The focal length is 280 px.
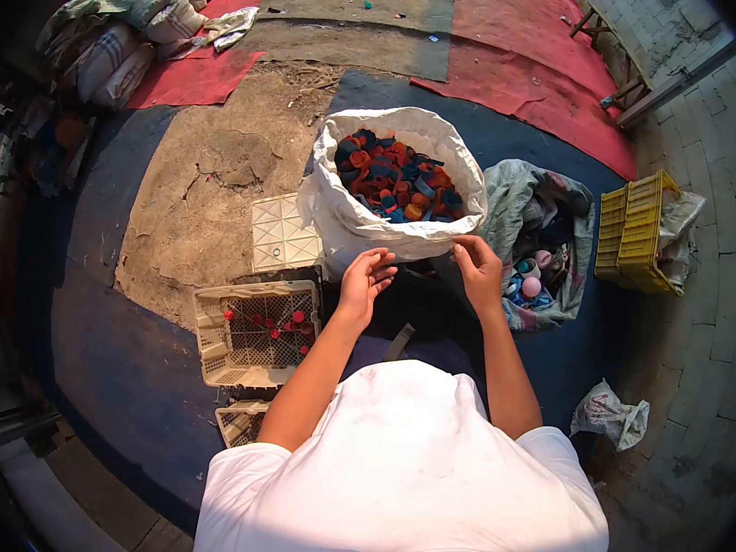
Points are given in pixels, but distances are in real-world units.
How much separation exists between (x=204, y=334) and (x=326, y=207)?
732 millimetres

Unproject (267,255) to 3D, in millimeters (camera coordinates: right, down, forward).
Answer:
(-438, -90, 1173)

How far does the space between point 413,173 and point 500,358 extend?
47.7 cm

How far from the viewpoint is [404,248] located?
0.57 m

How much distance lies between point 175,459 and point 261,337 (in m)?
1.94

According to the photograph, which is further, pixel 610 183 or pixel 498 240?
pixel 610 183

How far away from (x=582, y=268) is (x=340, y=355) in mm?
822

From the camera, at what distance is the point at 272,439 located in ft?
1.23

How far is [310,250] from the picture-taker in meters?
1.17

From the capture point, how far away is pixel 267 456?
0.29 m

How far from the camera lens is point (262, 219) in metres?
1.19

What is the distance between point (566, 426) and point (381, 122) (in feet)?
7.13

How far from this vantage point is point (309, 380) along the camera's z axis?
1.364 feet

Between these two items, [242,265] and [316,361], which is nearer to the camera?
[316,361]

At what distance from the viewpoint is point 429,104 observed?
1.55 metres

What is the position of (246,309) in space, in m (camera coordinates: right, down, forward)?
(-0.479, 0.134, 1.040)

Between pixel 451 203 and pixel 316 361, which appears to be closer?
pixel 316 361

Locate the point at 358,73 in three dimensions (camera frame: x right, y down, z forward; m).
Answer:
(-0.069, -1.353, 1.534)

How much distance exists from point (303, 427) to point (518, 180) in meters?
0.79

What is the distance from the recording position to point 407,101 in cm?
154.2

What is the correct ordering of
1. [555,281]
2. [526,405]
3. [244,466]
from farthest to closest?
[555,281]
[526,405]
[244,466]

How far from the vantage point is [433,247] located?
0.57 m

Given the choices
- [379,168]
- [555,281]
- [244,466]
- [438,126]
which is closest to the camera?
[244,466]
